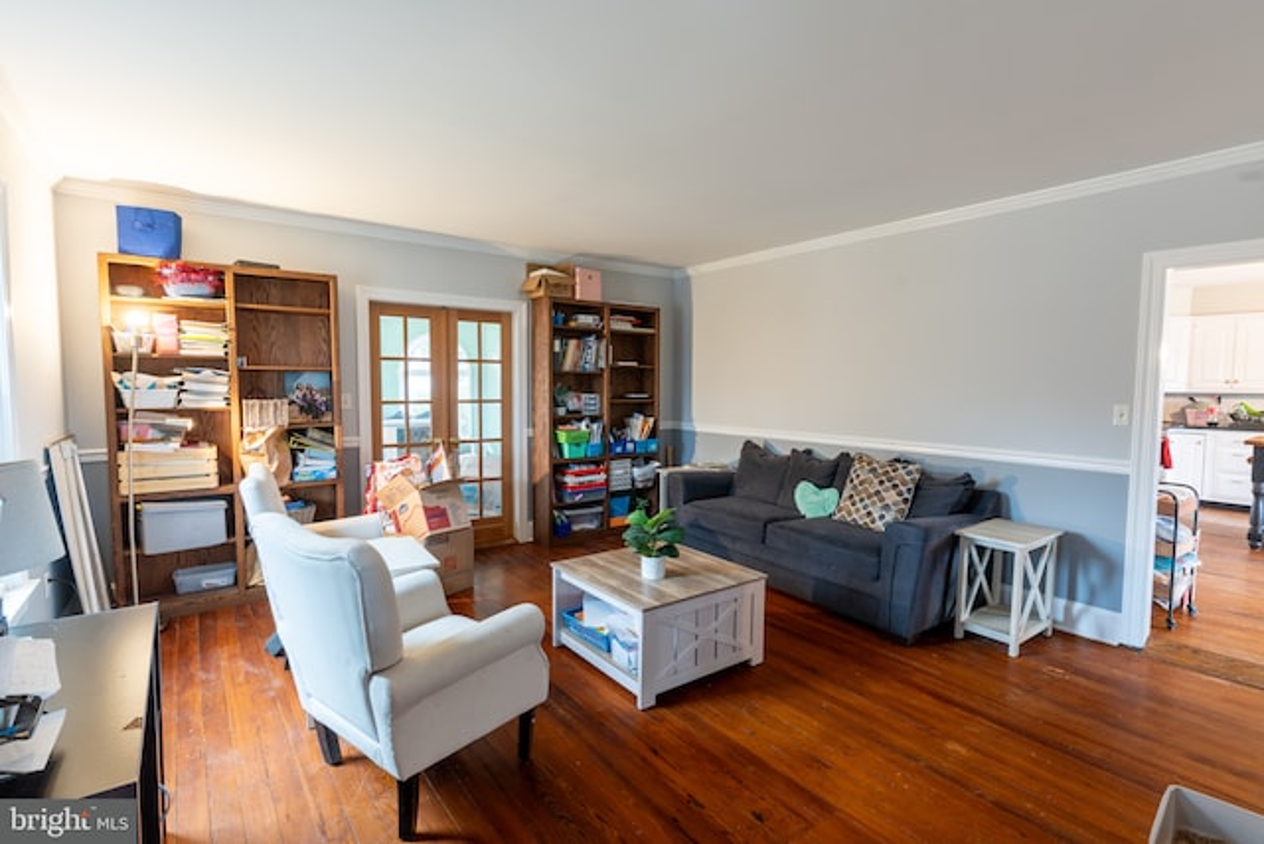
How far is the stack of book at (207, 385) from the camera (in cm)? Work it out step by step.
Endpoints: (179, 388), (229, 388)
Real size ≈ 28.8 cm
Apparent size = 229 - 179 = 50 px
Focal length ≈ 590 px
Depth = focal length · real size / apparent size = 590 · 28.8 / 50 = 339.8 cm
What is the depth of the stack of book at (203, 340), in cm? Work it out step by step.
Endpoints: (178, 337), (229, 337)
Real size ≈ 29.7 cm
Apparent size = 229 - 178 = 51 px
Depth = focal length · real size / apparent size = 590 · 29.7 / 51 = 343.6 cm
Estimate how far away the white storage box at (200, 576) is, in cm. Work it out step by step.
Endpoints: (173, 583), (236, 573)
Real size ≈ 37.4 cm
Apparent size = √((236 - 173)² + (583 - 573)²) = 64 px
Depth = focal length · real size / apparent size = 590 · 37.4 / 64 = 344.8 cm
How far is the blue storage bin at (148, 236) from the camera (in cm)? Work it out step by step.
Endpoints: (115, 232), (182, 232)
Real size ≈ 37.0 cm
Apparent size = 182 - 115 = 67 px
Depth = focal length · real size / apparent size = 590 · 37.0 / 67 = 325.8 cm
